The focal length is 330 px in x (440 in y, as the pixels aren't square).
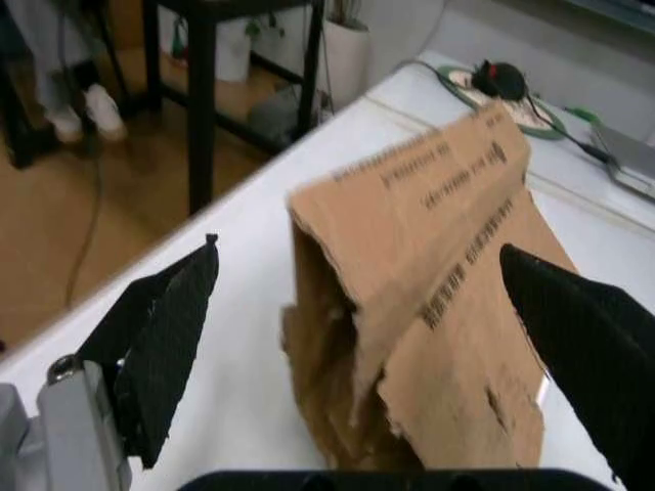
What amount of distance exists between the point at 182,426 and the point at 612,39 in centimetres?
247.2

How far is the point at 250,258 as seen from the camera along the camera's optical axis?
188 mm

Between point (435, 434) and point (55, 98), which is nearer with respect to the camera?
point (435, 434)

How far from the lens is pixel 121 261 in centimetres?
115.1

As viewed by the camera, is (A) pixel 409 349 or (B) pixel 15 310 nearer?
(A) pixel 409 349

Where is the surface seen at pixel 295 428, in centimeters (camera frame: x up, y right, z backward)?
(-5.5, -1.3, -13.5)

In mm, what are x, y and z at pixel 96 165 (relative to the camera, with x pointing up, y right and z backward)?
(265, -982, -1397)

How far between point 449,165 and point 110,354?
0.150 meters

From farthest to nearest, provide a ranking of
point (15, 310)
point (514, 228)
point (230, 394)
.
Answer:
point (15, 310) > point (514, 228) > point (230, 394)

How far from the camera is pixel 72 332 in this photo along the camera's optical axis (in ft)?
0.452

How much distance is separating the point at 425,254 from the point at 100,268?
1270 mm

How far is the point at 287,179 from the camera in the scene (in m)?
0.249

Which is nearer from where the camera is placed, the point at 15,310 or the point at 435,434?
the point at 435,434

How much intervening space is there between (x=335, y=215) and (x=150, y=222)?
1.385 m

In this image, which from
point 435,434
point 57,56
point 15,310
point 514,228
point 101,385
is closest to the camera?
point 101,385

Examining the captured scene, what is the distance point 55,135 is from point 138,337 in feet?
5.863

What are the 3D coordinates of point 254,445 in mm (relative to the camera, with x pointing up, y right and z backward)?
(-57, -28, -127)

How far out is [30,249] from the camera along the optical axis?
108.7cm

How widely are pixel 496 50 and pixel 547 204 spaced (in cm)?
207.3

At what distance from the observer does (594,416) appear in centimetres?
8.1

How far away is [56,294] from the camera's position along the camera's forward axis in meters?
1.015

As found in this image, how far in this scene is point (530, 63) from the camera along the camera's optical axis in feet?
6.468

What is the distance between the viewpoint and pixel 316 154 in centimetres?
28.3
